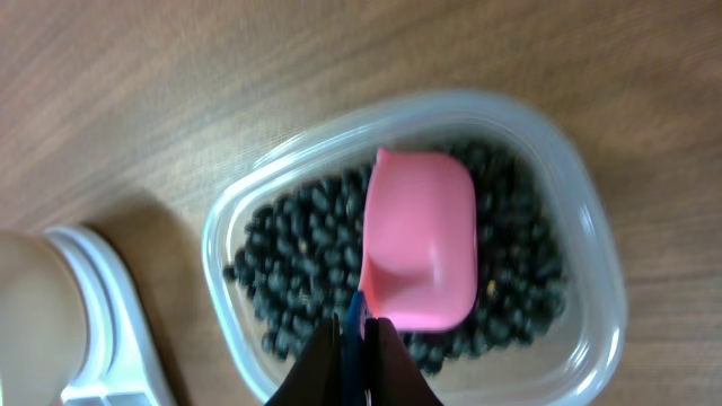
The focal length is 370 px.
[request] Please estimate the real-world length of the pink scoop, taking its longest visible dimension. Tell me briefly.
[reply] The longest visible dimension of the pink scoop is 0.065 m.
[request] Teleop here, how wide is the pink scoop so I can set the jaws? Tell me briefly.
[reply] The estimated width of the pink scoop is 0.040 m.
